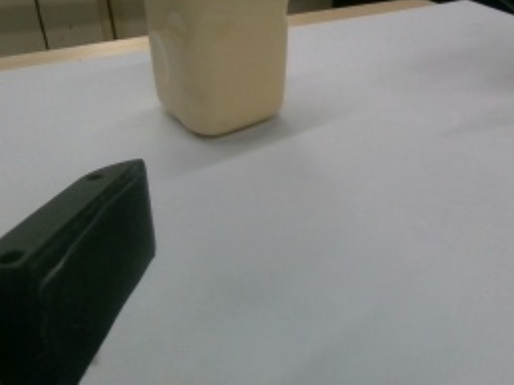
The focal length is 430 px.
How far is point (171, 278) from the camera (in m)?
0.213
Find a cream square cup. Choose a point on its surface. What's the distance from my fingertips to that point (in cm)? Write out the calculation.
Where the fingertips would meet: pixel (347, 174), depth: about 11.4 cm
Cream square cup: pixel (217, 22), depth: about 26.9 cm
Ahead = object depth - fingertip depth = 26.9 - 11.4 = 15.5 cm
Right of the fingertips: about -6.8 cm
Down from the fingertips: about -8.5 cm
Straight-line distance = sqrt(ahead^2 + right^2 + down^2) = sqrt(15.5^2 + (-6.8)^2 + (-8.5)^2) = 18.9 cm
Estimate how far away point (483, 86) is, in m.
0.435
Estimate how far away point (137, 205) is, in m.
0.084
